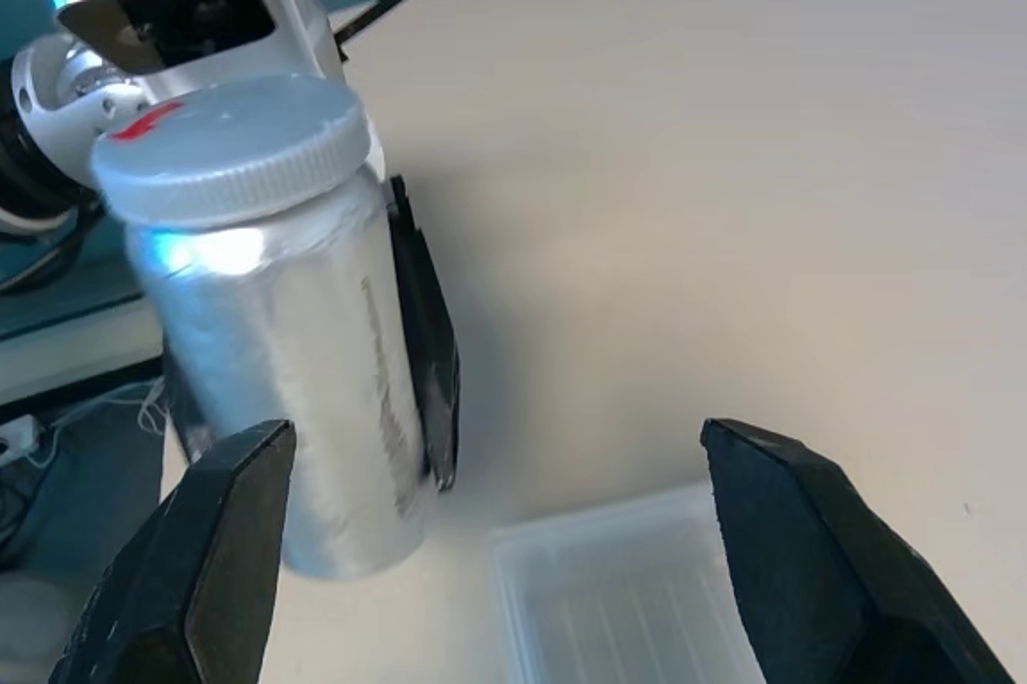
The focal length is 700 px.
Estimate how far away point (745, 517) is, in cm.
10.7
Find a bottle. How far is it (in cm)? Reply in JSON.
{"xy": [243, 190], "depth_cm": 13.0}
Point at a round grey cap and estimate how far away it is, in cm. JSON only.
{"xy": [227, 154], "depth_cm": 13.1}
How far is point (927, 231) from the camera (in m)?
0.34
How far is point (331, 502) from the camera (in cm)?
18.2
